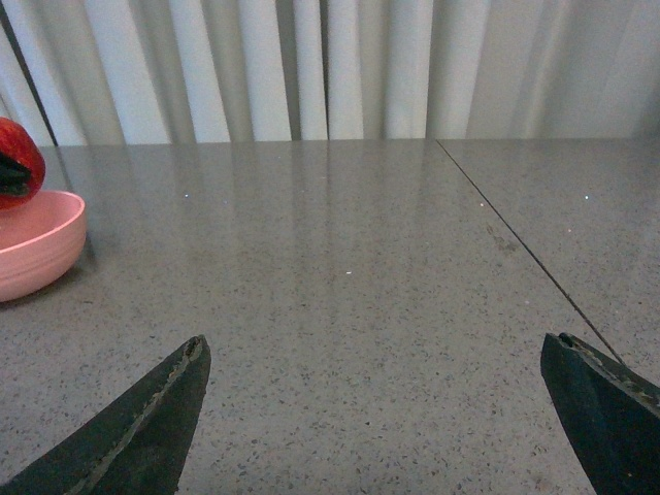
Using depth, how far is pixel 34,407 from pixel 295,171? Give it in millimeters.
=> 425 mm.
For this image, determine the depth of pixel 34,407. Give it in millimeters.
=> 237 mm.
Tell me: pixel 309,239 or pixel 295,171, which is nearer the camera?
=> Pixel 309,239.
